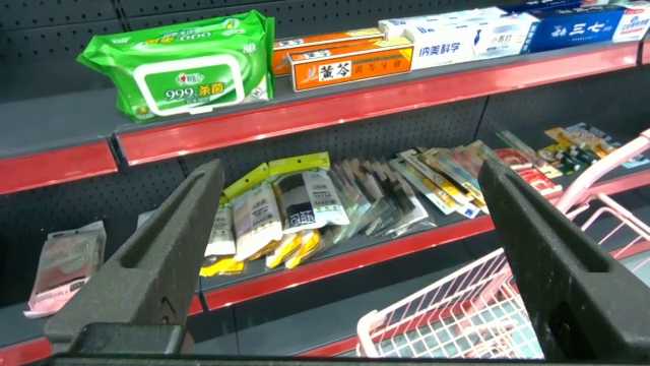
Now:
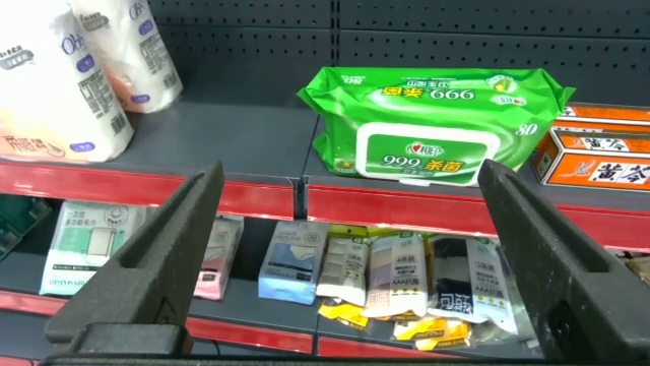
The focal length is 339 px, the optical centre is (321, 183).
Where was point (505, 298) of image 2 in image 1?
[337, 203]
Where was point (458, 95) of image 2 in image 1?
[200, 35]
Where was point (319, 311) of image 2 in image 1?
[200, 274]
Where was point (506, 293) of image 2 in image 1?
[338, 200]
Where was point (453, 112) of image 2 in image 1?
[195, 45]
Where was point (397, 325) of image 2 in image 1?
[268, 257]
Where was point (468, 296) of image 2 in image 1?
[309, 210]
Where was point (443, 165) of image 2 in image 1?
[210, 88]
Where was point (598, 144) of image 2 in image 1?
[313, 55]
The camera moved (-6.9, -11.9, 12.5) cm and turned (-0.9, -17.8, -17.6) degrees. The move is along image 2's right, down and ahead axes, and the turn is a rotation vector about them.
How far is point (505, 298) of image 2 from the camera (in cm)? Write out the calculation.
Match in image 1: (337, 203)
Lens distortion: small
Corrected for the turn = (337, 203) rotated by (0.9, 17.8, 17.6) degrees = (439, 220)
Disparity in y = 220 - 298 = -78 px
Pixels from centre = 220 - 183 = 37 px
Depth = (focal length * move down - pixels from centre * move ahead) / disparity = (339 * (-11.9) - 37 * 12.5) / (-78) = (-4034.1 - 462.5) / (-78) = -4496.6 / (-78) = 57.6 cm
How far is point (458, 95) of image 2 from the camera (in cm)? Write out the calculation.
Match in image 1: (200, 35)
Lens distortion: small
Corrected for the turn = (200, 35) rotated by (0.9, 17.8, 17.6) degrees = (357, 21)
Disparity in x = 357 - 458 = -101 px
Pixels from centre = 357 - 321 = 36 px
Depth = (focal length * move right - pixels from centre * move ahead) / disparity = (339 * (-6.9) - 36 * 12.5) / (-101) = (-2339.1 - 450) / (-101) = -2789.1 / (-101) = 27.6 cm
